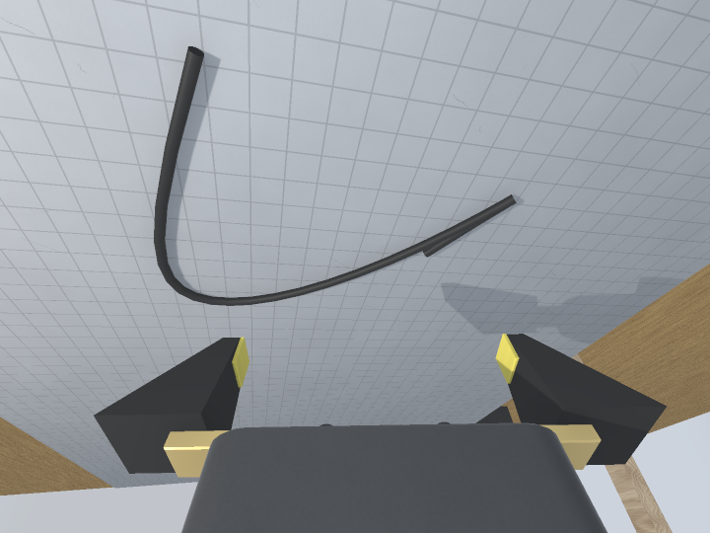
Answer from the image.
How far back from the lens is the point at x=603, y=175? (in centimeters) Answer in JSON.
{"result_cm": 21.7}
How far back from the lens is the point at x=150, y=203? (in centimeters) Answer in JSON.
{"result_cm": 19.9}
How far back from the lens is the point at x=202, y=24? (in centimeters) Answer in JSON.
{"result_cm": 13.8}
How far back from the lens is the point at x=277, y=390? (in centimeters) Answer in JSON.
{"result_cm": 42.4}
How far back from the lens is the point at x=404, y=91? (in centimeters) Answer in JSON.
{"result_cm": 16.5}
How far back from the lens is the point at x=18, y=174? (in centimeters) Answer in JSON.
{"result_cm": 17.8}
